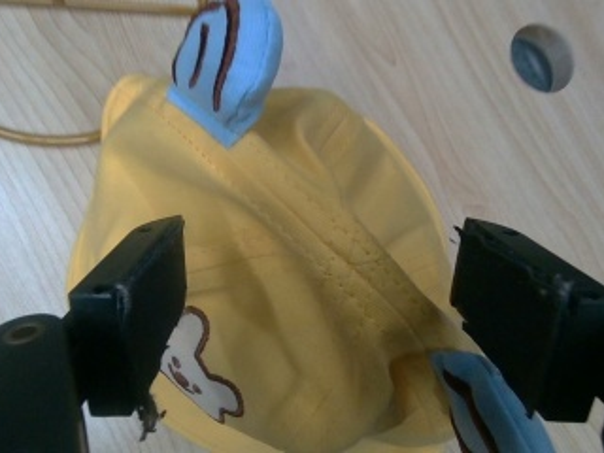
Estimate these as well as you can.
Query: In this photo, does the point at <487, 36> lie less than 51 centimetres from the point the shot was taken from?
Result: yes
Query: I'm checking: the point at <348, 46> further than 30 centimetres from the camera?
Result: no
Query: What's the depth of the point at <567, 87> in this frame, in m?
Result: The camera is 0.293 metres from the point at <567, 87>.
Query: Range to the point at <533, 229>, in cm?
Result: 27.2 centimetres.
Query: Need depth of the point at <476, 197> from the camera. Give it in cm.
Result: I'd say 26.5 centimetres.
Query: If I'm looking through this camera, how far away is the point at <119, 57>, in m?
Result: Depth: 0.220 metres.
